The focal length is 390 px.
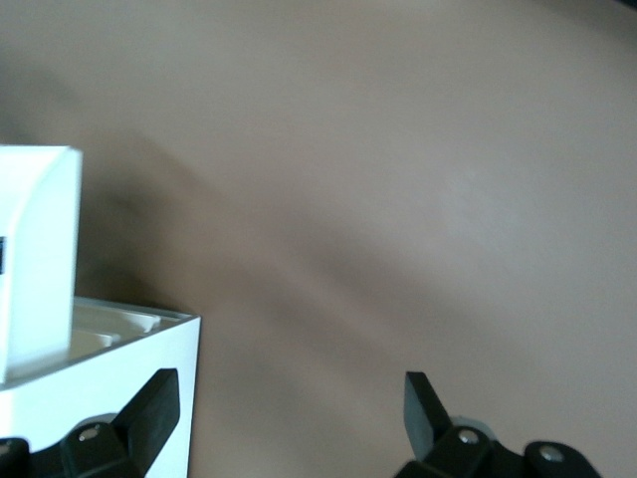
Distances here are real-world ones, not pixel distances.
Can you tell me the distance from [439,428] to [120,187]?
0.594 m

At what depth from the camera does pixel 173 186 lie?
1.834ft

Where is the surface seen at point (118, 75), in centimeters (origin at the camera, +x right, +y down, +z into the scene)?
(-30.3, -24.8, 57.2)

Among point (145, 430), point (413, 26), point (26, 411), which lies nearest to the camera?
point (145, 430)

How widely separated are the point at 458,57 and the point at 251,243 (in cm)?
35.1

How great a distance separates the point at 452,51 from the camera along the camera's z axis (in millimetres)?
457

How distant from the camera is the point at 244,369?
0.546m

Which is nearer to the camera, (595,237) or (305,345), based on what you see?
(595,237)

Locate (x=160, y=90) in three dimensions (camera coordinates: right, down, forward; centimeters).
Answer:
(-23.3, -21.8, 55.6)

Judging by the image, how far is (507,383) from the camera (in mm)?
461

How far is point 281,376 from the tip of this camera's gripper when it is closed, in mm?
394

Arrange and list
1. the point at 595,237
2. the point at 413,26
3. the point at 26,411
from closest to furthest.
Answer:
the point at 26,411 < the point at 595,237 < the point at 413,26

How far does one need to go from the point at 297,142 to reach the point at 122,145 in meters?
0.275

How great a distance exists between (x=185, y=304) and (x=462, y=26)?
51.7 centimetres

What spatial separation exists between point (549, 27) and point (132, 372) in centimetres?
60.5

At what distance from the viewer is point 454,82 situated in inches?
18.04

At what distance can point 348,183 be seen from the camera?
0.496m

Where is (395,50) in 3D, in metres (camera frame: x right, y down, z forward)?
(0.092, -0.235, 0.474)

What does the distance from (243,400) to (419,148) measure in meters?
0.420

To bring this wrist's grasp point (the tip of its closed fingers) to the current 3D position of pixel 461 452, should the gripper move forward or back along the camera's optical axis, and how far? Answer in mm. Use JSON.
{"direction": "back", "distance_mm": 66}

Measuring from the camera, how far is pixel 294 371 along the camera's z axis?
1.733 ft

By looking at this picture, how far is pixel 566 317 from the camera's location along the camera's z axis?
0.441 meters

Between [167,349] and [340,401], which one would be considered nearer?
[167,349]

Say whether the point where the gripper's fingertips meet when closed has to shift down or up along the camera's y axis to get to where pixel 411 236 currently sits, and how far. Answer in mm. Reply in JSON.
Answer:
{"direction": "up", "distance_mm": 65}

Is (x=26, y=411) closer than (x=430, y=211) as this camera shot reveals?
Yes

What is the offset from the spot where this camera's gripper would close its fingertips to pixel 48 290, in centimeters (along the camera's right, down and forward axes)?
(-22.9, -1.6, 17.2)

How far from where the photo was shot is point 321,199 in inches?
19.92
